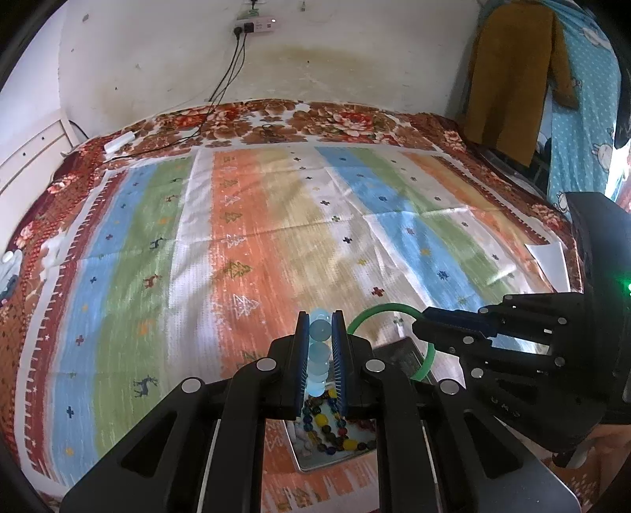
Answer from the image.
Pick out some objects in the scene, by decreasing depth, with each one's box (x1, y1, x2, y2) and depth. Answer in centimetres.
- metal tray: [284, 337, 435, 473]; 20.8 cm
- colorful bead necklace: [302, 389, 376, 455]; 19.2 cm

